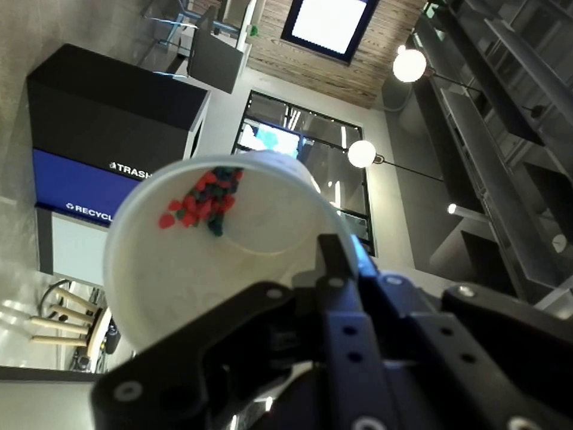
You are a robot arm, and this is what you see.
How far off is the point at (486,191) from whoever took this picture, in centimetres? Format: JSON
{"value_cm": 257.5}
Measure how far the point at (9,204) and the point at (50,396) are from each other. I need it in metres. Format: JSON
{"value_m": 1.092}
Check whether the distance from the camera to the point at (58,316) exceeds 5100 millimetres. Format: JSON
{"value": false}
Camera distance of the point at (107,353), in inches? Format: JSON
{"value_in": 174.6}
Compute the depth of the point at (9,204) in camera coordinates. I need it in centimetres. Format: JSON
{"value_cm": 185.6}
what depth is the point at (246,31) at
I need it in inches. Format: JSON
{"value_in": 133.7}
